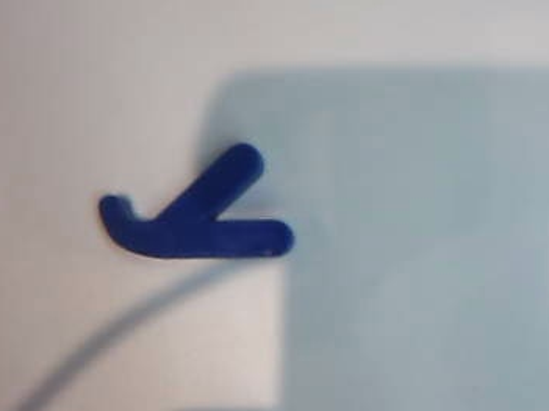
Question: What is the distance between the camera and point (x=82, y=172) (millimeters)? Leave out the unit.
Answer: 144

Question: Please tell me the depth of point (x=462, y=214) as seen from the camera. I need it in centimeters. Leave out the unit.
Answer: 13.6

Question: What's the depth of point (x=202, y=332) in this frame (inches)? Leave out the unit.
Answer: 5.5

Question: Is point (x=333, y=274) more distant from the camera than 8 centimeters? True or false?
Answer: True.

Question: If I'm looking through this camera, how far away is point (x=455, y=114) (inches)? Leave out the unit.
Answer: 5.4

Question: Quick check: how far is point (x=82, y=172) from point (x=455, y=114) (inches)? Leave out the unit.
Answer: 2.9

